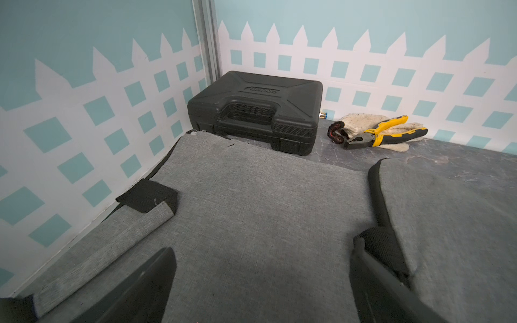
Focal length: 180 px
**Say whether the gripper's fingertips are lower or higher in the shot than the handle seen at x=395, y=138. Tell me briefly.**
The gripper's fingertips are lower in the shot.

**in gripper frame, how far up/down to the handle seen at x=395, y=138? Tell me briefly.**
It's 3.1 cm down.

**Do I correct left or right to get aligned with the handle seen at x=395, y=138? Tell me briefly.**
It's right for the handle seen at x=395, y=138.

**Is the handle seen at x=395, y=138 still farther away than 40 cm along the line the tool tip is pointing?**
no

